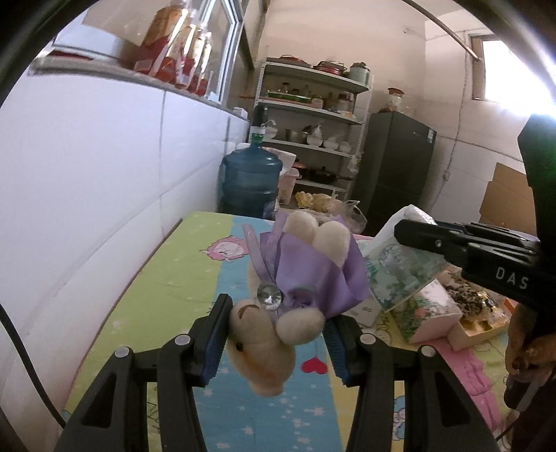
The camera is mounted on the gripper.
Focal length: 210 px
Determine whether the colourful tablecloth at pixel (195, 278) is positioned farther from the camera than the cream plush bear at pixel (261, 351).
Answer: Yes.
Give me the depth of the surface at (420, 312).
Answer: Estimated at 20.5 cm.
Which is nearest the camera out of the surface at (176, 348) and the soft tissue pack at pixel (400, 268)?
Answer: The closer one is the surface at (176, 348).
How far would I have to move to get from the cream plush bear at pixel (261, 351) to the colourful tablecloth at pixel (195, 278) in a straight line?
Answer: Best guess: 21.5 cm.
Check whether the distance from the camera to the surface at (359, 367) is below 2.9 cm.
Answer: No.
